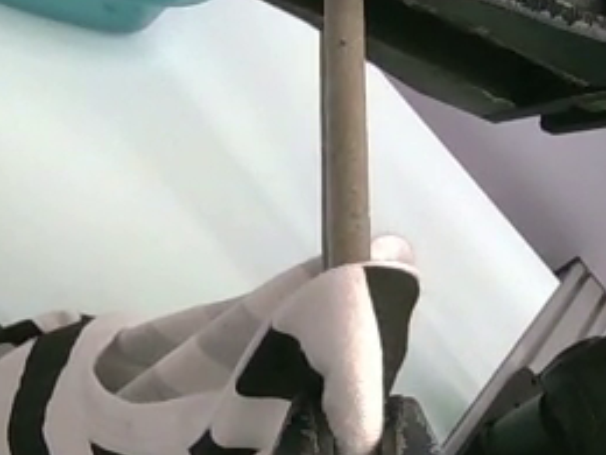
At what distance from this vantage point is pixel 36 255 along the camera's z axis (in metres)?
0.53

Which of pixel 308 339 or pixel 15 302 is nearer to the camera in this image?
pixel 308 339

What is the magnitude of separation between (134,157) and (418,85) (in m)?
0.45

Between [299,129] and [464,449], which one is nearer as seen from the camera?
[464,449]

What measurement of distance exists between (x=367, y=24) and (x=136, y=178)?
459mm

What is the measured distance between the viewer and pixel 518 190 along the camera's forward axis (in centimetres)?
90.2

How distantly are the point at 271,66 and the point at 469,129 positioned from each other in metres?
0.23

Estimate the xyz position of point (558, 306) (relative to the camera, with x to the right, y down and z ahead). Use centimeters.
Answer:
(23.9, 7.4, 83.3)

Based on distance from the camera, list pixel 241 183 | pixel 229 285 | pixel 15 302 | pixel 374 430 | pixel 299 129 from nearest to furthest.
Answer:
1. pixel 374 430
2. pixel 15 302
3. pixel 229 285
4. pixel 241 183
5. pixel 299 129

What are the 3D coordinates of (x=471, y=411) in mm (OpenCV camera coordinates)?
(128, 139, 674)

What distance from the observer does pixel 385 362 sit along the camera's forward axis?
0.438 ft

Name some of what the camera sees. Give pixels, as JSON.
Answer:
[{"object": "hanger", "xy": [346, 92]}]

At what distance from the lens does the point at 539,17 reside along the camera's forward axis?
6.06 inches

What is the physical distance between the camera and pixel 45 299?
1.697 feet

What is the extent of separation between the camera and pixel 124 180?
607 mm

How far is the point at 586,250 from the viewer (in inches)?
35.19

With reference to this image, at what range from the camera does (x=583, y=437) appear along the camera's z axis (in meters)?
0.57

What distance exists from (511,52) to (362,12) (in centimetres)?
3.5
